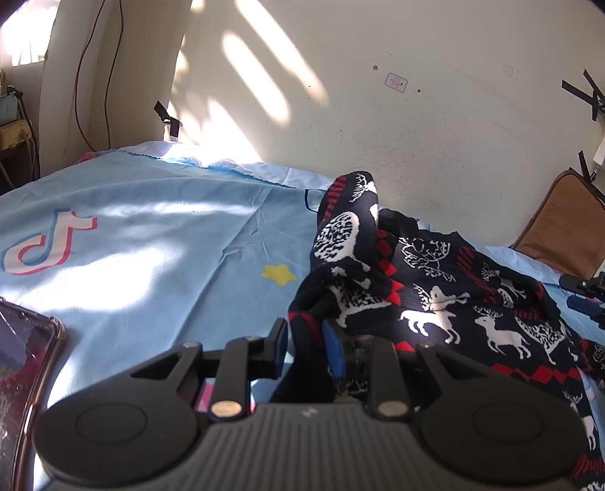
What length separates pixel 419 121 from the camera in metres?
0.403

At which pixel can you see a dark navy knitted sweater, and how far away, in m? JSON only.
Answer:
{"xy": [435, 302], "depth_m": 0.245}

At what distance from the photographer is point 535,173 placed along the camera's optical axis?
0.408 metres

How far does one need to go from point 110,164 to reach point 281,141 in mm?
278

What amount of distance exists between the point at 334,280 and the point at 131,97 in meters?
0.527

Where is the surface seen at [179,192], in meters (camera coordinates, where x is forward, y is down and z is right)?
(0.288, -0.076, -0.147)

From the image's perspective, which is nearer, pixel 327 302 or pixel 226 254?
pixel 327 302

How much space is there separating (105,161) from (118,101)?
0.200 metres

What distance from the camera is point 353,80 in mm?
380

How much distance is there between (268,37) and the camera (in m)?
0.347

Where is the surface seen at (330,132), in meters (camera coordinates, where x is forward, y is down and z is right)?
(0.431, -0.208, 0.034)

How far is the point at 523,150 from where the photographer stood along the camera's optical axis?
39.2 cm

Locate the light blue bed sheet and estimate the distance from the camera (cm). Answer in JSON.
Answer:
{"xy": [151, 246], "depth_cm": 20.9}

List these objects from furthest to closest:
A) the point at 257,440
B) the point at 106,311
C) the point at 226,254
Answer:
the point at 226,254, the point at 106,311, the point at 257,440

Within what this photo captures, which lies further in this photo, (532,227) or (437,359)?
(532,227)

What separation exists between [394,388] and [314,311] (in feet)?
0.332

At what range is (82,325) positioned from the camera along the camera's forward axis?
0.128 m

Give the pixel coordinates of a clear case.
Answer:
(22,362)

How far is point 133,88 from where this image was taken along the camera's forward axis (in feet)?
1.267

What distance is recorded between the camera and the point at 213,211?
11.20 inches
